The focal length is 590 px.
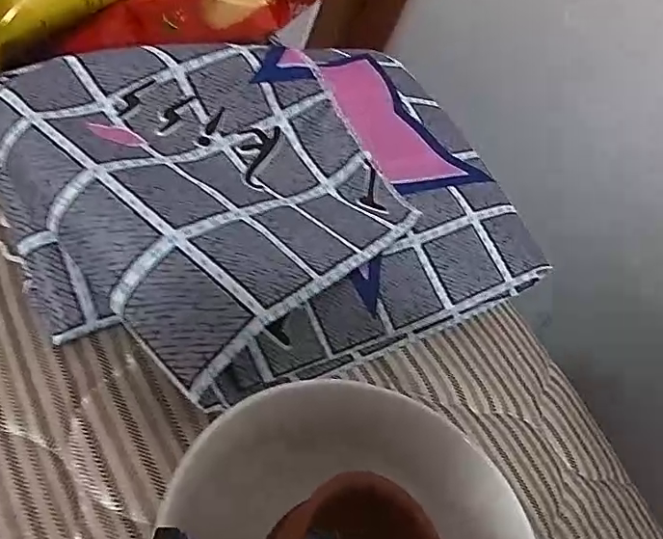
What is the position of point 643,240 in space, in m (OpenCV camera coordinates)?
(0.231, -0.032, 0.398)

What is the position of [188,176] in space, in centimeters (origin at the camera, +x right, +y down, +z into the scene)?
(-5.7, -3.9, 23.5)

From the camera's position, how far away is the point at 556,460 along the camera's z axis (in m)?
0.28

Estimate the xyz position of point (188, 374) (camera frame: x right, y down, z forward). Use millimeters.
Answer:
(-45, 32, 179)

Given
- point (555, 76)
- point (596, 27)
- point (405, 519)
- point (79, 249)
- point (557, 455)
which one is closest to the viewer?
point (405, 519)

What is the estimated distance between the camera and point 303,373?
251mm

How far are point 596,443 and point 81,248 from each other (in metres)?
0.28

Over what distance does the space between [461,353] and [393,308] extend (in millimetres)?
46

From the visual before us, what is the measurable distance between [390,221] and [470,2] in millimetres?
293

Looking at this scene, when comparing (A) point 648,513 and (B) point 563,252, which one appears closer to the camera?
(A) point 648,513

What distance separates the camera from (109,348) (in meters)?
0.23

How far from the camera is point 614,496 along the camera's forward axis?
0.28m

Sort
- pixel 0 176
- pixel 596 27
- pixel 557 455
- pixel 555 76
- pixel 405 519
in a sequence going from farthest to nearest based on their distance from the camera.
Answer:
pixel 555 76 > pixel 596 27 > pixel 557 455 > pixel 0 176 > pixel 405 519

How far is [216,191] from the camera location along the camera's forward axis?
23.5 centimetres

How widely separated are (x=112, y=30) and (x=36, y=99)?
11.7cm

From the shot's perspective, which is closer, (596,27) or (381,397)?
(381,397)

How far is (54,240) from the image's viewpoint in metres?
0.22

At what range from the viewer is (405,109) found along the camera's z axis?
0.34 metres

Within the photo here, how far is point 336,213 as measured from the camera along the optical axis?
279 mm

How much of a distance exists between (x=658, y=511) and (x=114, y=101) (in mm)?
476

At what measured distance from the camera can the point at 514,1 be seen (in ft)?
1.44

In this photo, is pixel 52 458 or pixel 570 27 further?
pixel 570 27

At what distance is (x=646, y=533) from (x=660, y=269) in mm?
195
